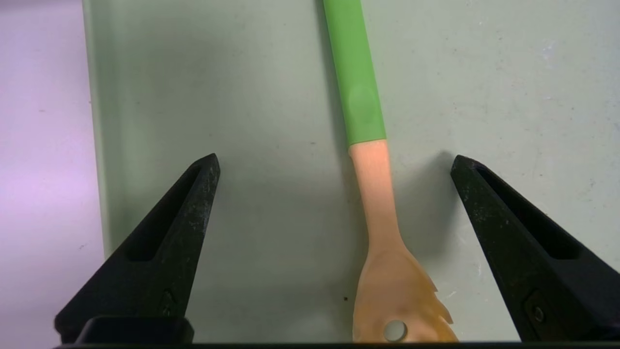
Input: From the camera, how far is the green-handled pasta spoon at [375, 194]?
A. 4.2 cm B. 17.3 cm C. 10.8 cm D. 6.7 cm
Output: C
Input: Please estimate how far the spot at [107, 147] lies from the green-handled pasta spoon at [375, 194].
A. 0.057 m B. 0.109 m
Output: B
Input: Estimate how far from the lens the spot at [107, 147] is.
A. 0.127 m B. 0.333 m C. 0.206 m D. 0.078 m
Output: A
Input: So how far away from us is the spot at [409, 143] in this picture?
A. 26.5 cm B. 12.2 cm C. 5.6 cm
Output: B
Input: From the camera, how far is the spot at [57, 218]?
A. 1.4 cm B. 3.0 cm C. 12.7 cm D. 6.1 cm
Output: C
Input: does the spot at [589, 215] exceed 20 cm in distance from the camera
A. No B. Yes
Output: A
